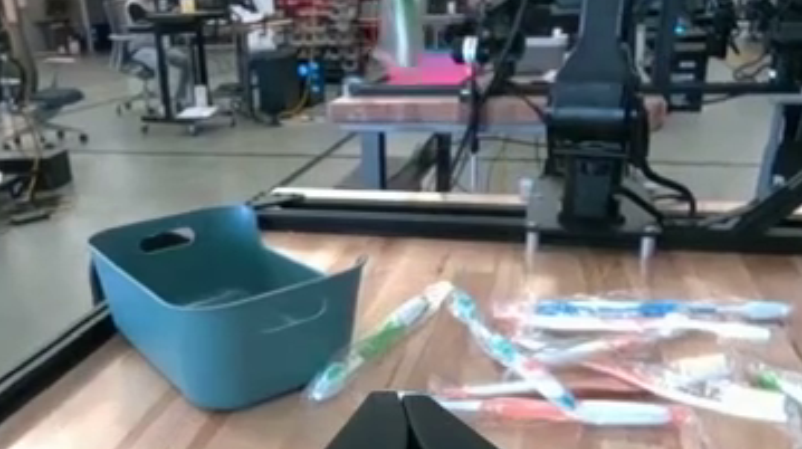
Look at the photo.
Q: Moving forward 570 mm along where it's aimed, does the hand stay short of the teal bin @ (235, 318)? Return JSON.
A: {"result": false}
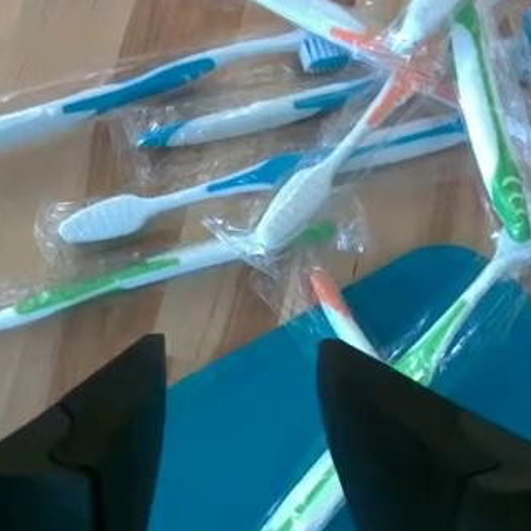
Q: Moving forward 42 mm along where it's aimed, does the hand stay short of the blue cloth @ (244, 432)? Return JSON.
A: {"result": true}
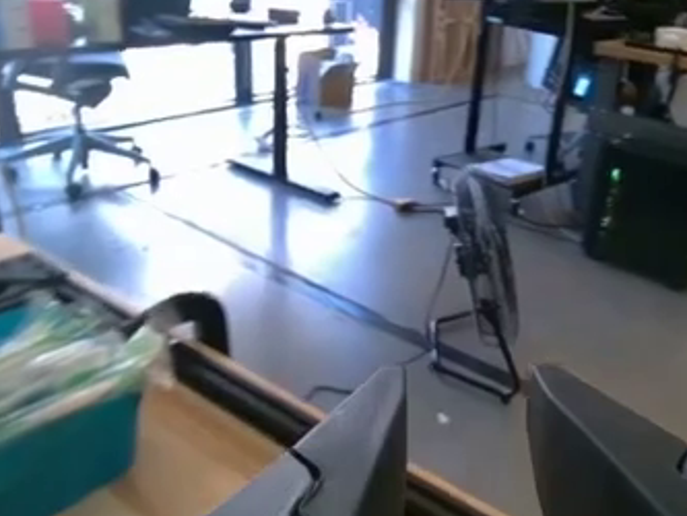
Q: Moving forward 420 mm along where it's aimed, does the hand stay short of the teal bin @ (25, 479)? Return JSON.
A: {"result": false}
